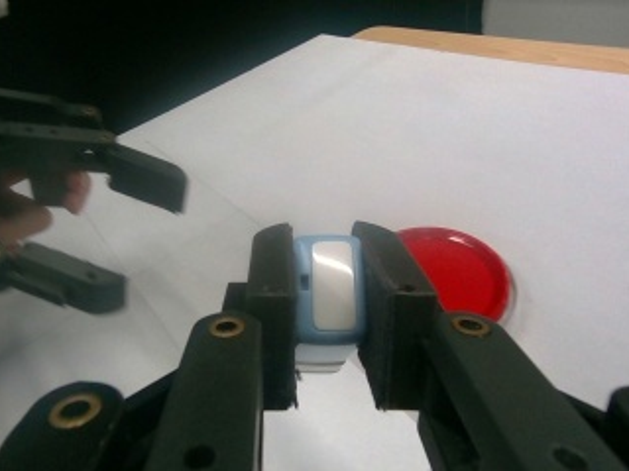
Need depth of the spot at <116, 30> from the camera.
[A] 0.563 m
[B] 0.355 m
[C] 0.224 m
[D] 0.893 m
[A]
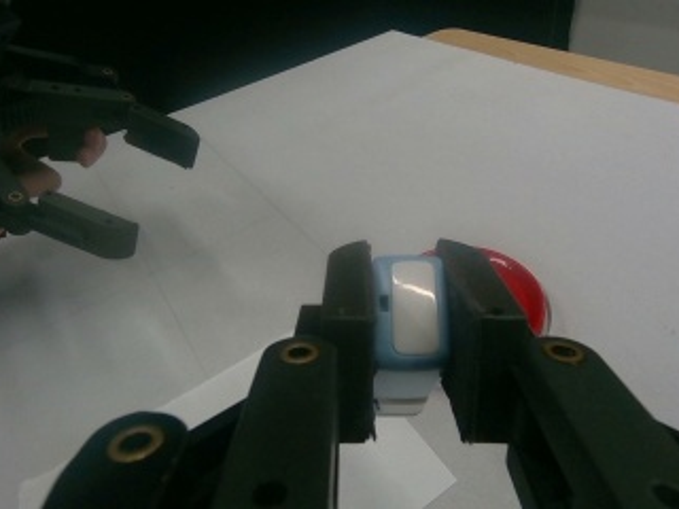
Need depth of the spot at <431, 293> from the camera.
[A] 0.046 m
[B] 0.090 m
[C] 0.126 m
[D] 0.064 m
[B]
